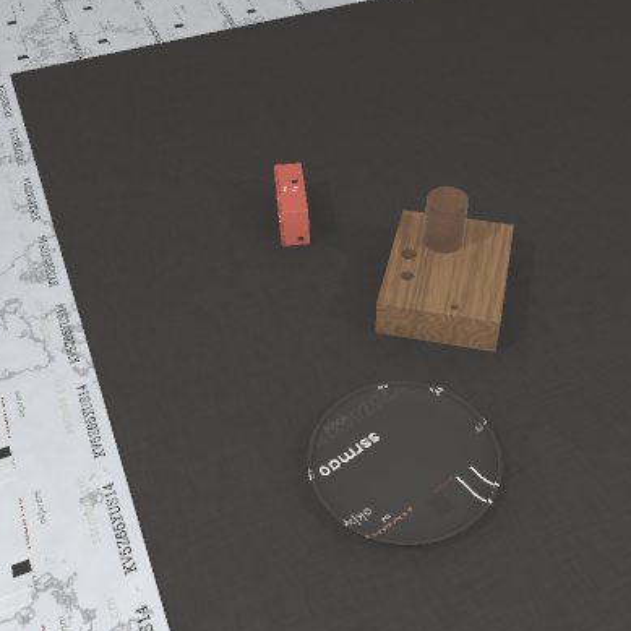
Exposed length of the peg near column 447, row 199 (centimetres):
4.6
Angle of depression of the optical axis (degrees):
46
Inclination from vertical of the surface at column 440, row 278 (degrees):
90
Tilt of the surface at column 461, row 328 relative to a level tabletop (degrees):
90
